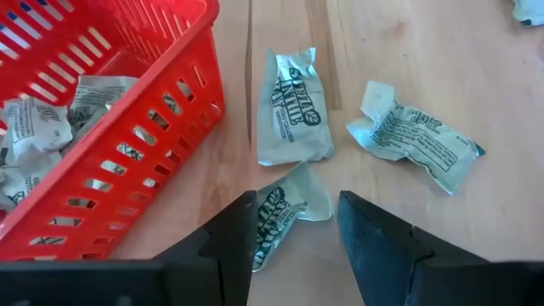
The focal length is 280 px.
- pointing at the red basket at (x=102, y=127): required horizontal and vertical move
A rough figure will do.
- 6 cm left, then 4 cm up
